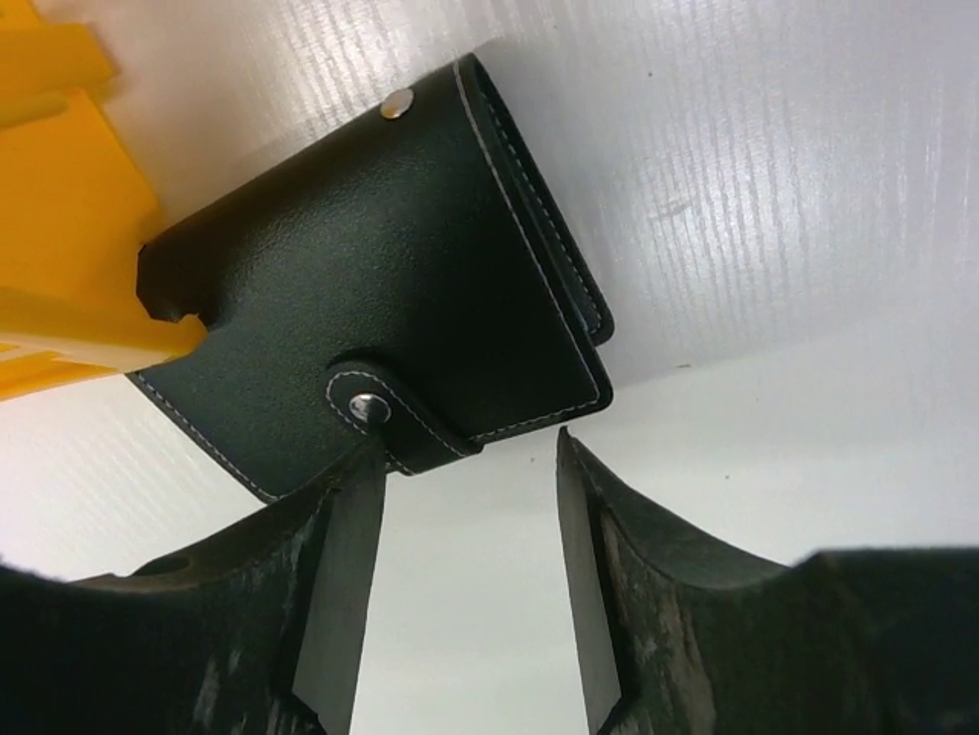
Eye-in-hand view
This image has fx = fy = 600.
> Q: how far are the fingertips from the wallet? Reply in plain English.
About 1.8 inches straight-line.
